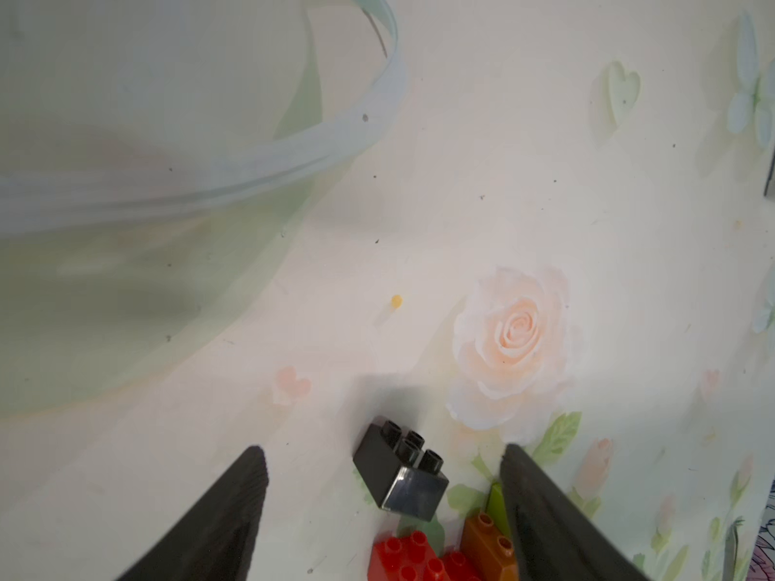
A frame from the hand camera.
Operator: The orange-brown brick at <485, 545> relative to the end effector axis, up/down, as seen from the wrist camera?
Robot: 0.127 meters down
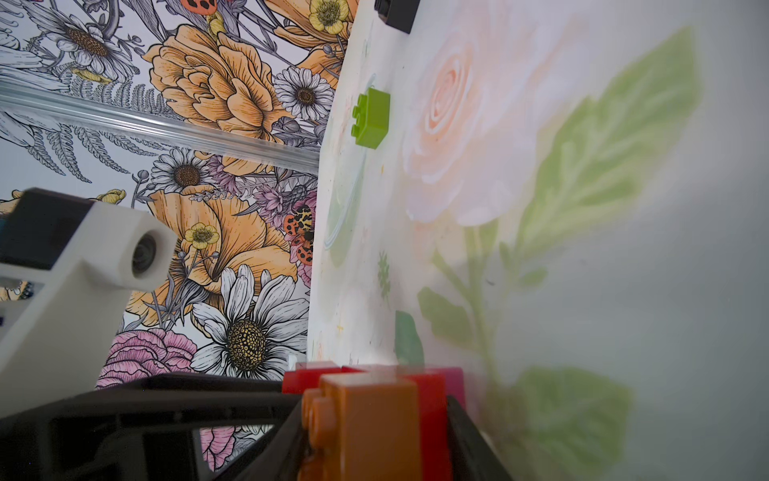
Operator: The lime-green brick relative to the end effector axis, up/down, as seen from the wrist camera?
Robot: 0.086 meters up
